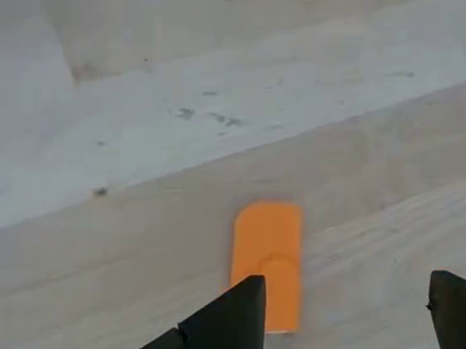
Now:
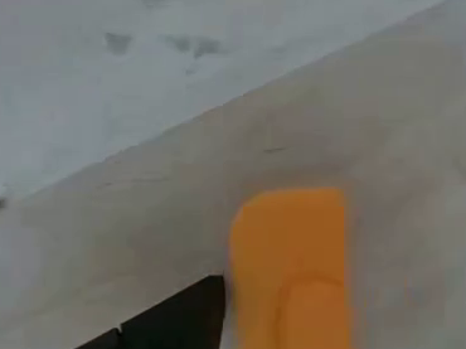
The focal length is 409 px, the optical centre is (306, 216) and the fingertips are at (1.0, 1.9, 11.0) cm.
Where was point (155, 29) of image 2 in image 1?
[208, 109]
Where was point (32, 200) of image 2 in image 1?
[121, 193]
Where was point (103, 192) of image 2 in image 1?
[162, 193]
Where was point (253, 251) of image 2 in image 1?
[247, 236]
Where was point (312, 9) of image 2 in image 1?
[295, 108]
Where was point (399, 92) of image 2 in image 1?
[335, 158]
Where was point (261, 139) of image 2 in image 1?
[255, 174]
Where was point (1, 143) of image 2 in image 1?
[110, 158]
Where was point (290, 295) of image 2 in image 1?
[266, 266]
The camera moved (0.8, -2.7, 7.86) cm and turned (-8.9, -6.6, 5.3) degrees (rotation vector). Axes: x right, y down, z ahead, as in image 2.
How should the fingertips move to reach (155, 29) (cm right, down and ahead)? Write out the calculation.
Same point in image 1: (208, 109)
Lens distortion: small
With the camera's turn undone = (208, 109) rotated by (8.9, 6.6, -5.3) degrees = (240, 49)
Shift in x = 240 - 155 = 85 px
Pixels from centre = 240 - 306 = -66 px
Depth = (focal length * move right - pixels from centre * move ahead) / shift = (409 * 0.8 - (-66) * 7.86) / 85 = (327.2 - (-518.76)) / 85 = 845.96 / 85 = 10.0 cm
Right of the camera = (x - centre x) * depth / focal length = (155 - 306) * 10.0 / 409 = -3.7 cm
Down from the camera = (y - centre y) * depth / focal length = (29 - 216) * 10.0 / 409 = -4.6 cm
From the fingertips = (right, down, depth) - fingertips = (-3.7, -4.6, 10.0) - (1.0, 1.9, 11.0) = (-4.7, -6.5, -1.0) cm
Between the fingers? no
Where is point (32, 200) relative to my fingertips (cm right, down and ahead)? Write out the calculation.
Same point in image 1: (121, 193)
Lens distortion: small
With the camera's turn undone = (121, 193) rotated by (8.9, 6.6, -5.3) degrees = (168, 145)
Shift in x = 168 - 32 = 136 px
Pixels from centre = 168 - 306 = -138 px
Depth = (focal length * move right - pixels from centre * move ahead) / shift = (409 * 0.8 - (-138) * 7.86) / 136 = (327.2 - (-1084.68)) / 136 = 1411.88 / 136 = 10.4 cm
Right of the camera = (x - centre x) * depth / focal length = (32 - 306) * 10.4 / 409 = -7.0 cm
Down from the camera = (y - centre y) * depth / focal length = (200 - 216) * 10.4 / 409 = -0.4 cm
From the fingertips = (right, down, depth) - fingertips = (-7.0, -0.4, 10.4) - (1.0, 1.9, 11.0) = (-8.0, -2.3, -0.6) cm
Between the fingers? no
